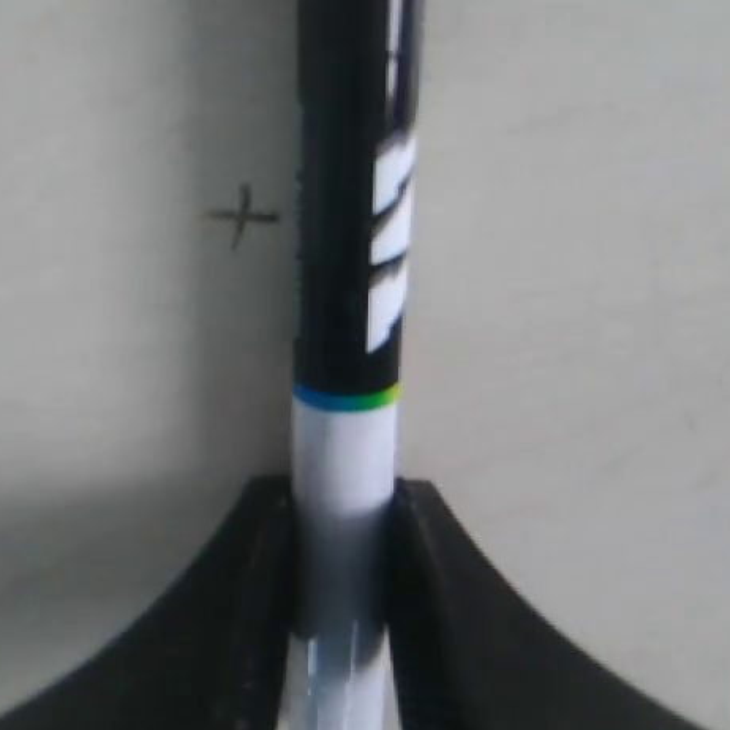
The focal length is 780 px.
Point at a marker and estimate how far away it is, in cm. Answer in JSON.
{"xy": [359, 49], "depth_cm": 8.3}
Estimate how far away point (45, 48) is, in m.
0.10
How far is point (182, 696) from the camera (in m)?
0.06
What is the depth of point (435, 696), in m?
0.08
